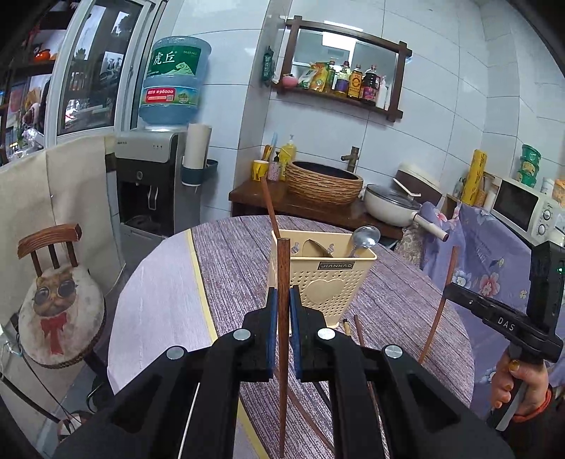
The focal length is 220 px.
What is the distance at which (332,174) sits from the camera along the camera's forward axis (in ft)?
3.75

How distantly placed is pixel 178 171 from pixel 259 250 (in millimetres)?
468

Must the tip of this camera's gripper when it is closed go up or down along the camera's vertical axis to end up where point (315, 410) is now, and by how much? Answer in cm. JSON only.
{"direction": "down", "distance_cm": 18.8}

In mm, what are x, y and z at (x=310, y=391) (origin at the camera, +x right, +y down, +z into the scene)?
(36, 207, 237)

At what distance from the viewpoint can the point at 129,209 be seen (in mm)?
781

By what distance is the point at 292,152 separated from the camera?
1.16m

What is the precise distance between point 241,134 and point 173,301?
2.525ft

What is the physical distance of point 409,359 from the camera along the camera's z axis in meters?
0.06

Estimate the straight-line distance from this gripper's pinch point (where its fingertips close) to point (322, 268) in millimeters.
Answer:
142

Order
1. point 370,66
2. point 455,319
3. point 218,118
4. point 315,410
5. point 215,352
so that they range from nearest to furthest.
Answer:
point 215,352, point 315,410, point 455,319, point 218,118, point 370,66

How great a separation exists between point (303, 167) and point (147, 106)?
0.82 m

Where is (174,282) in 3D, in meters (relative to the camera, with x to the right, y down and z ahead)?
(-0.205, 0.085, 0.366)

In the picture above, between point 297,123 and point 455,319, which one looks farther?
point 297,123

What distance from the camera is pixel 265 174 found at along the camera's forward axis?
44.44 inches

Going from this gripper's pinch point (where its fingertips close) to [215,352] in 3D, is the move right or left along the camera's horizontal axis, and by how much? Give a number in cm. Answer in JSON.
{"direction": "left", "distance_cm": 2.2}

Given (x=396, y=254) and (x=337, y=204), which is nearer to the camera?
(x=396, y=254)

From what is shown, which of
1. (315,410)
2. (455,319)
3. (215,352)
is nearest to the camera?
(215,352)

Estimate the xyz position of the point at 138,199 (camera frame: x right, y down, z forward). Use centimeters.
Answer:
(-60.3, -15.8, 75.1)

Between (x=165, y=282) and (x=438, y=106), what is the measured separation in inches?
62.90

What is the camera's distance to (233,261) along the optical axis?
463 mm

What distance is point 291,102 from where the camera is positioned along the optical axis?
107.9 cm

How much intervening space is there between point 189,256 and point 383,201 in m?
0.76

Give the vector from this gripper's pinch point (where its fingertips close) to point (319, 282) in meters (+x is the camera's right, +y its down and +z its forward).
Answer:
(0.047, 0.024, 0.145)

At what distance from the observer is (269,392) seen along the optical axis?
228 millimetres

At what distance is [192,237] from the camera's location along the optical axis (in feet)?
1.69

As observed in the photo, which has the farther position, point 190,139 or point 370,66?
point 370,66

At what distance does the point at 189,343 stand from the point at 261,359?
0.863 ft
